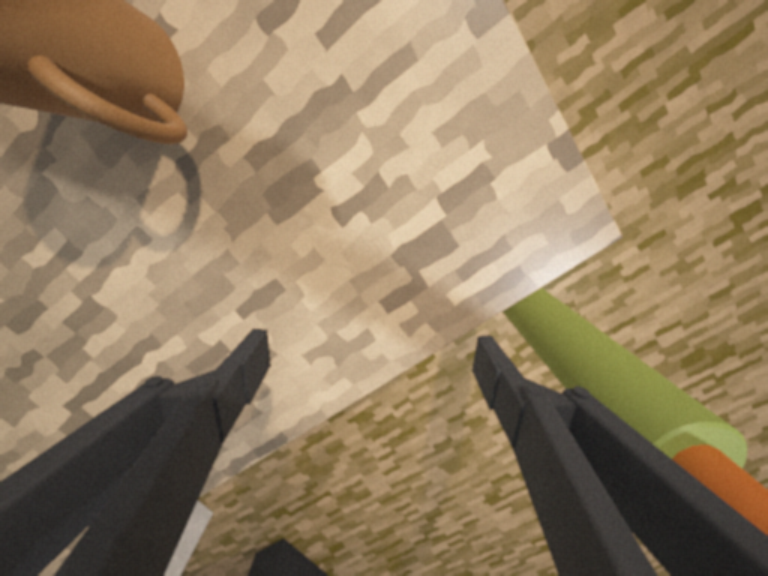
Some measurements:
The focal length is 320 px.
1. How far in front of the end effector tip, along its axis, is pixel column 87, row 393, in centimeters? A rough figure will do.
12cm
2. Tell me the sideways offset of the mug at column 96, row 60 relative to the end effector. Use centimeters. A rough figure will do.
left: 13cm
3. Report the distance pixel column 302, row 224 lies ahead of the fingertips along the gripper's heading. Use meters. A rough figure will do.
0.12m
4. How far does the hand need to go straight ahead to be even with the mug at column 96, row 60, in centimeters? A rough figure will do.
6cm
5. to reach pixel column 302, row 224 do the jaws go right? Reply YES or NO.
NO
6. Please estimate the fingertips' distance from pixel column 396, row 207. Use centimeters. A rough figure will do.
13cm
